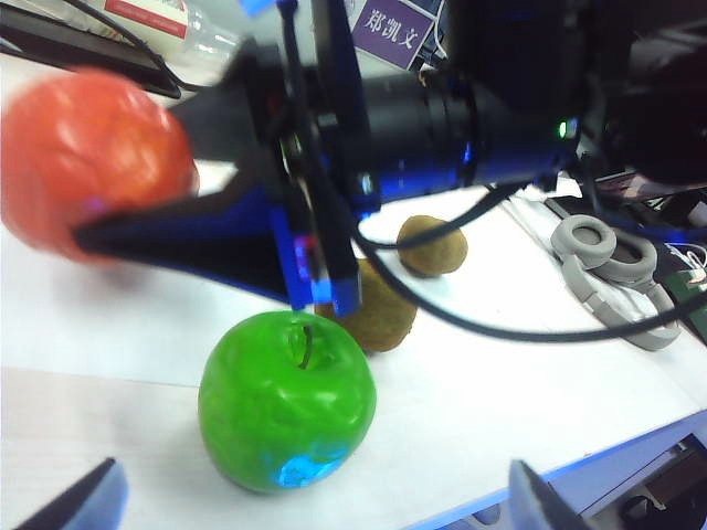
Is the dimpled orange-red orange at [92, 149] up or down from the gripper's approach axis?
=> up
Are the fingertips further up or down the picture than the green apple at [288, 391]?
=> down
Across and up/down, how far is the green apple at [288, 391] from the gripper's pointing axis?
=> left 0.022 m, down 0.066 m
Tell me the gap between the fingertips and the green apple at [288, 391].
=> around 0.114 m
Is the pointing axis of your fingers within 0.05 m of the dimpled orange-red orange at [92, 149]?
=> no
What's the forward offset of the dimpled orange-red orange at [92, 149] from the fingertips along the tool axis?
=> around 0.107 m
